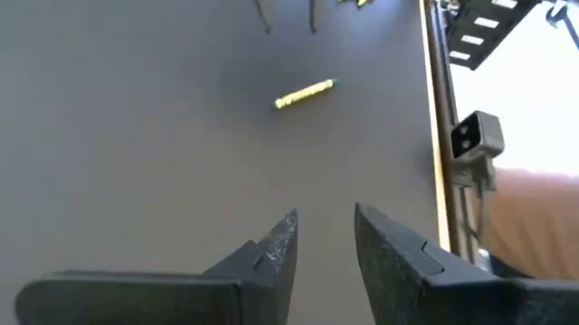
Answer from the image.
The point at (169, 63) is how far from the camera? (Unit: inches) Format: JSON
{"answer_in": 13.6}
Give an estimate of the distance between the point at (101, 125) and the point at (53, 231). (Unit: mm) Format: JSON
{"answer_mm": 109}
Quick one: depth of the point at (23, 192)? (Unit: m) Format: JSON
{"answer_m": 0.249}
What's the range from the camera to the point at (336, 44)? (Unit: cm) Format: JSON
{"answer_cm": 40.8}
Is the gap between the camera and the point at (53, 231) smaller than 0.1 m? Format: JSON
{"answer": false}
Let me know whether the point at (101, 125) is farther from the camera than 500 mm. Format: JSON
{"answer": false}
